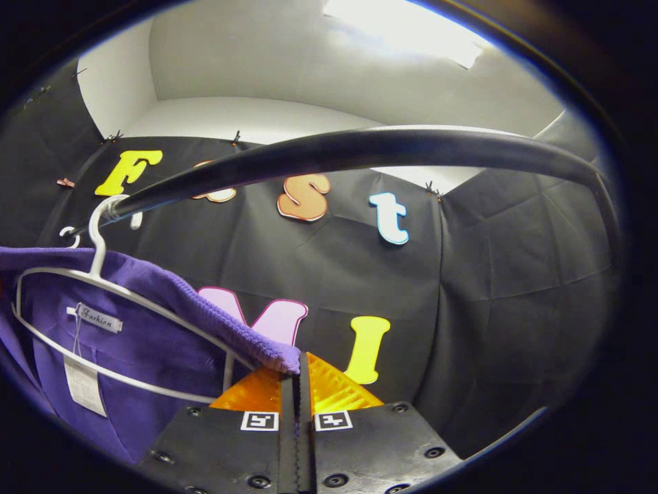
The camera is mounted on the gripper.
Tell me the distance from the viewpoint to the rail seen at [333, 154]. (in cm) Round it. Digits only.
7
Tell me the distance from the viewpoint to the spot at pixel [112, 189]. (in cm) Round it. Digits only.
55
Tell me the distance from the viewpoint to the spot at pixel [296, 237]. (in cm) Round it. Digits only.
76
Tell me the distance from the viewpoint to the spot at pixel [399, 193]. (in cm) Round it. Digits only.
105
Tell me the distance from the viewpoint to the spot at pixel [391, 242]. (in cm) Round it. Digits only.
90
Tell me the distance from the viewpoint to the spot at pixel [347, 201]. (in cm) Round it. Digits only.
90
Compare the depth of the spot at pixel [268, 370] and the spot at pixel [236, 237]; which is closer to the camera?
spot at pixel [268, 370]
